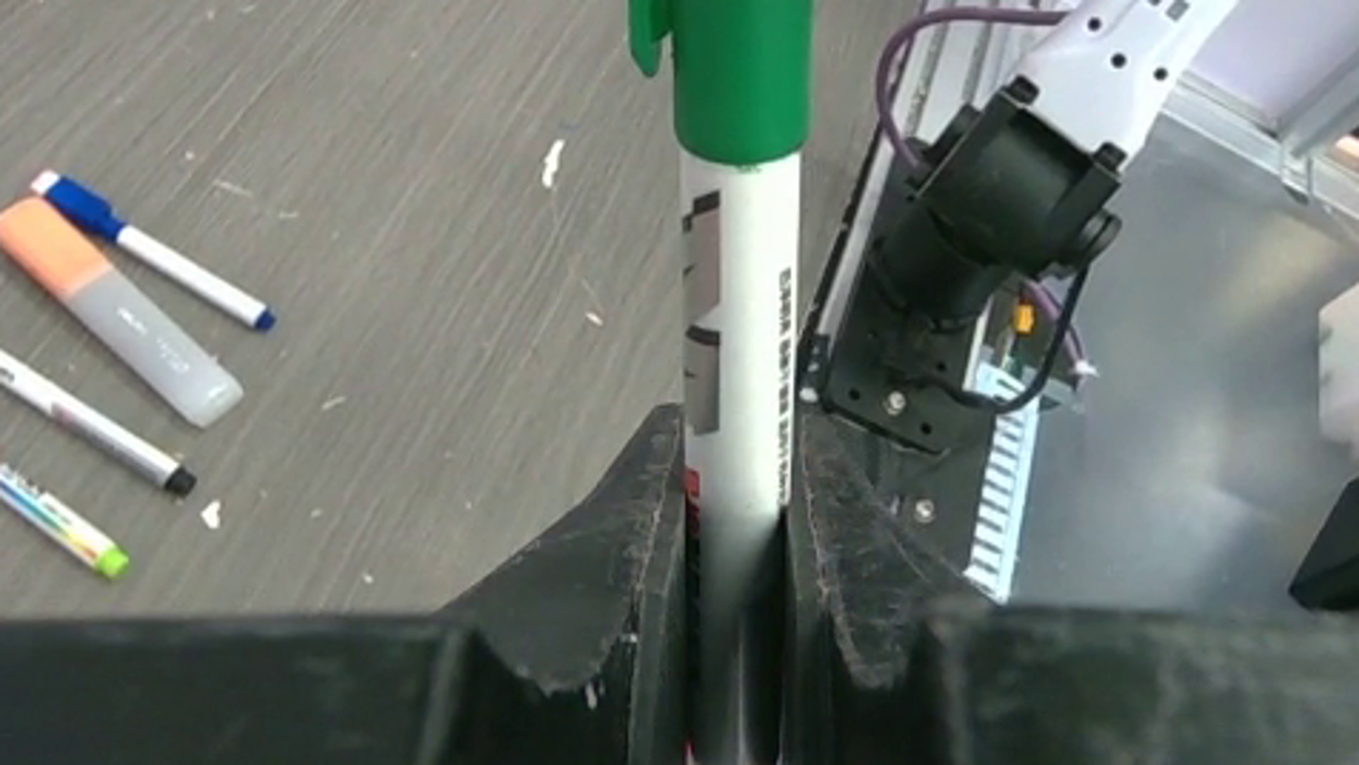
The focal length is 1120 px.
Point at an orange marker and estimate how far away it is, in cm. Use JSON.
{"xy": [49, 249], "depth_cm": 43.3}
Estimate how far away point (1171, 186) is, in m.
0.742
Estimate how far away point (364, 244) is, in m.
0.505
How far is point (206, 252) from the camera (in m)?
0.475
